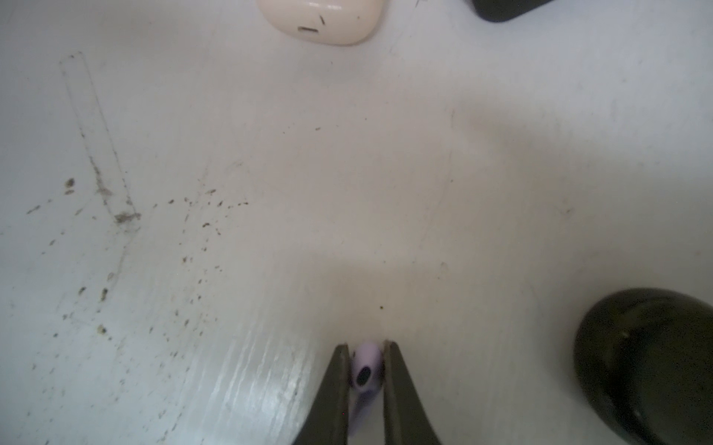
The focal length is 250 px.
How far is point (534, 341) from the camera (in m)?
0.09
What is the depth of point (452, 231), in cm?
10.0
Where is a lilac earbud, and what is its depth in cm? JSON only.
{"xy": [367, 360], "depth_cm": 8.9}
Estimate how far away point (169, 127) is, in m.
0.11
